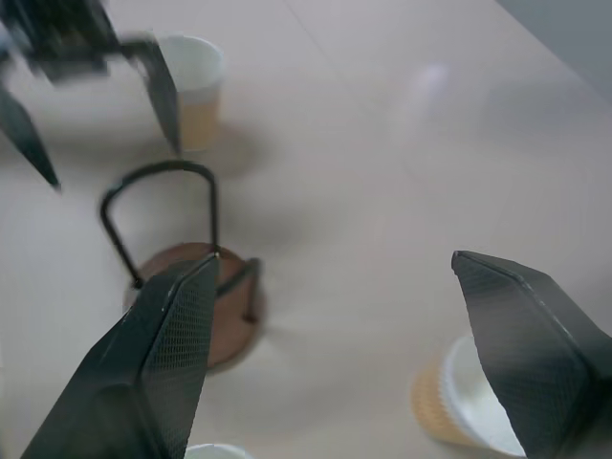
Point [236, 355] or point [309, 227]: which one is nearer the camera?
1) point [309, 227] 2) point [236, 355]
2
How much farther off is point [266, 146] than the holder at [231, 328]?
1) 32.5 cm 2) 5.2 cm 3) 17.6 cm 4) 9.5 cm
4
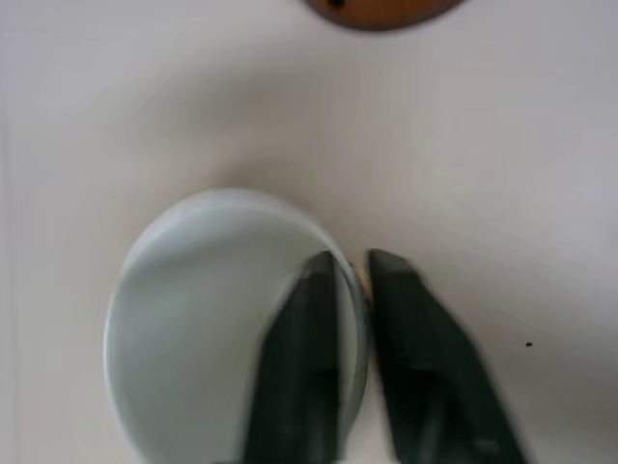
Point [129, 438] or point [360, 37]: which one is nearer the camera?
1) point [129, 438] 2) point [360, 37]
1
How much farther off is point [191, 237] than point [362, 341]?
1) 1.3 cm 2) 2.5 cm
2
